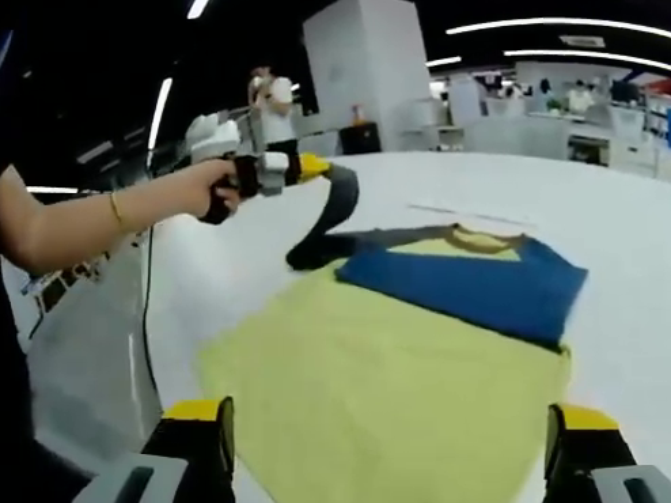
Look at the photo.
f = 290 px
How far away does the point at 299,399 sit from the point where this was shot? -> I'd say 0.240 m.
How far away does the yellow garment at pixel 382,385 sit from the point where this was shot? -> I'd say 0.226 m.
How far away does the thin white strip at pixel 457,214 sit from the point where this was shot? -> I'd say 0.502 m.
